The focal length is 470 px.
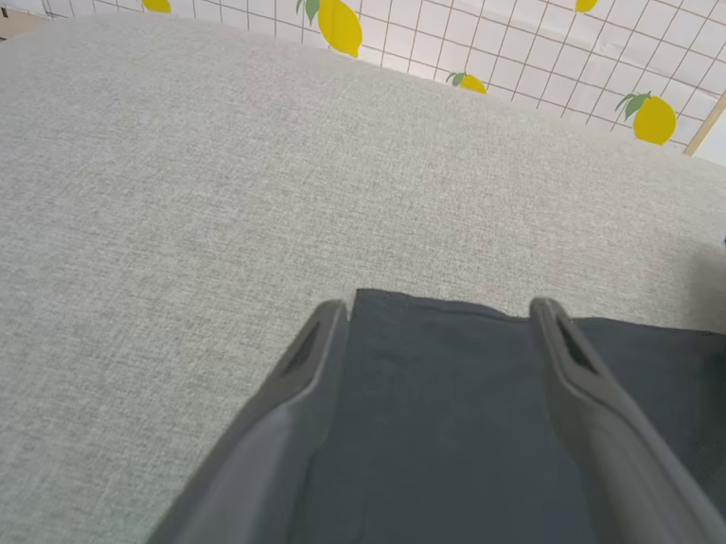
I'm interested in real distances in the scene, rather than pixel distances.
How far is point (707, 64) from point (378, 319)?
0.832 meters

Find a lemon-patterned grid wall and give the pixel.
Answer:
[479, 23]

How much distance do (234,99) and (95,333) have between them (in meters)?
0.158

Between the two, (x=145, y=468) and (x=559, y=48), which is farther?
(x=559, y=48)

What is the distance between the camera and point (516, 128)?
29.6cm

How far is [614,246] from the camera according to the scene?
0.704ft

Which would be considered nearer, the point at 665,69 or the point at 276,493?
the point at 276,493

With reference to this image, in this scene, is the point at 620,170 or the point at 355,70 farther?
the point at 355,70

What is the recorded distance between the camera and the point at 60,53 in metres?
0.288

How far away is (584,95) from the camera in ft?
2.489

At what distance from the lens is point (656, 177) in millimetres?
280

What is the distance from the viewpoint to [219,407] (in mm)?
141

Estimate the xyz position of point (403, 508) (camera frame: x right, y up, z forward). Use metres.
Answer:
(0.011, -0.065, 0.125)

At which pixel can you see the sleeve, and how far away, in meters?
(439, 449), 0.136 meters

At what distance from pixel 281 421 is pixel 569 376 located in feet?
0.159

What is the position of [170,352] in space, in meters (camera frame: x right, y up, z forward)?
(-0.059, -0.025, 0.152)

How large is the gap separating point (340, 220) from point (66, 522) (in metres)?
0.134

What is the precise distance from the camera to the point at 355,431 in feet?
0.451

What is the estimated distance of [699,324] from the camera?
7.25 inches
